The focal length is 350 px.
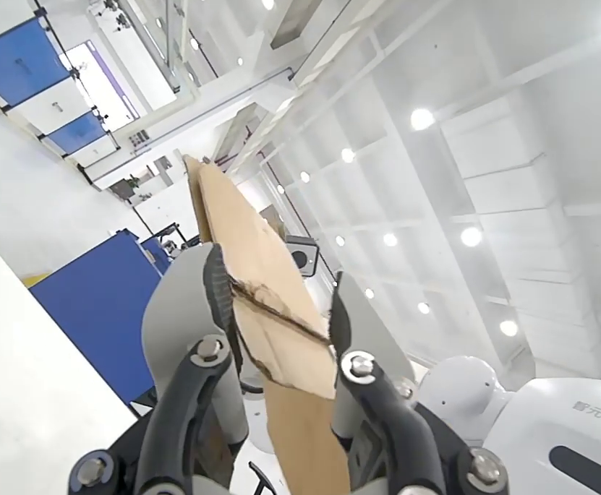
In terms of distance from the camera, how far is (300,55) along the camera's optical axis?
5452 mm

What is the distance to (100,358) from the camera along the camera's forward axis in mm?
1338

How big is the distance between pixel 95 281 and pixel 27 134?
4.551 m

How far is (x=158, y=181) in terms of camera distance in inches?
274.95

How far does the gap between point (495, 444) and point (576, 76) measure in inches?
146.61

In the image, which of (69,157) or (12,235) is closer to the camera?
(12,235)

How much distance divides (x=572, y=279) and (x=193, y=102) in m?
5.730

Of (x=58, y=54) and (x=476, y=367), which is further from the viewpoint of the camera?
(x=58, y=54)

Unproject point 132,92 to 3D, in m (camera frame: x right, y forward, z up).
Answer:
(-3.171, 6.646, 2.926)

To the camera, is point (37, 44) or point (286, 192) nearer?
point (37, 44)

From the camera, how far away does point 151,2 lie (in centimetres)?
639.2

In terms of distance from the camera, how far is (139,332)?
4.559 ft

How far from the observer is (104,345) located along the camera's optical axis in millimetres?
1345

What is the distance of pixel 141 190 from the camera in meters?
6.883

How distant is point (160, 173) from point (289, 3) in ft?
13.003

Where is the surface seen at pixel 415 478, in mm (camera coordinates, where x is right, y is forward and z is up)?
(22, 61, -44)

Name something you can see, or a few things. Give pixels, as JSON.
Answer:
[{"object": "carton", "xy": [246, 233]}]

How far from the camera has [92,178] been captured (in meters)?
6.053
